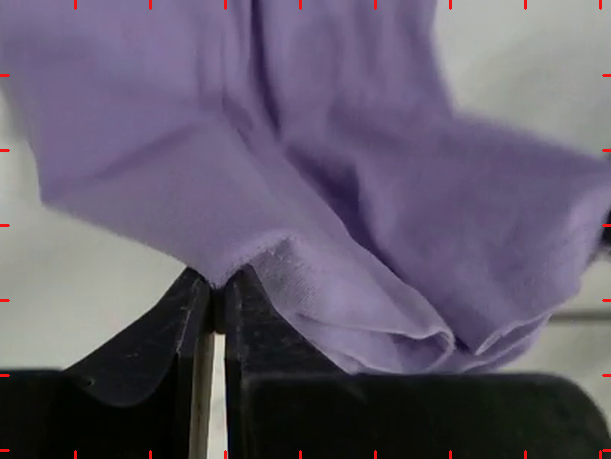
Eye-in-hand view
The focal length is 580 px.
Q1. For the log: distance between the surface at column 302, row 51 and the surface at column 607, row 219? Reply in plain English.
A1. The segment joining the surface at column 302, row 51 and the surface at column 607, row 219 has a length of 6.1 inches.

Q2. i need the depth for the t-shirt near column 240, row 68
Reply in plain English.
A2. Relative to the camera, the t-shirt near column 240, row 68 sits at a depth of 10.5 inches.

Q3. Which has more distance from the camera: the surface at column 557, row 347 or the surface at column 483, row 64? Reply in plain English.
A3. Between the surface at column 483, row 64 and the surface at column 557, row 347, the one lying at greater depth is the surface at column 557, row 347.

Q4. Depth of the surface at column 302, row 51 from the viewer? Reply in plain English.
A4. Measured from the camera, the surface at column 302, row 51 is 11.1 inches away.

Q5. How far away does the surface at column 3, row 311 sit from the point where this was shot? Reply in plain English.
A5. Seen from the camera, the surface at column 3, row 311 lies at a depth of 10.1 inches.

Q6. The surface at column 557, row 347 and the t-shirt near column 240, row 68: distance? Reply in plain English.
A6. The real-world distance between the surface at column 557, row 347 and the t-shirt near column 240, row 68 is approximately 18.8 inches.

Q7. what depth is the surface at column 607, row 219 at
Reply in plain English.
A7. From the viewpoint of this photo, the surface at column 607, row 219 is 9.9 inches away.

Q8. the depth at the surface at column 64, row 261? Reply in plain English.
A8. Seen from the camera, the surface at column 64, row 261 lies at a depth of 10.3 inches.

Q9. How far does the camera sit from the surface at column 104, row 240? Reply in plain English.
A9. Along the camera's viewing axis, the surface at column 104, row 240 is 10.6 inches out.

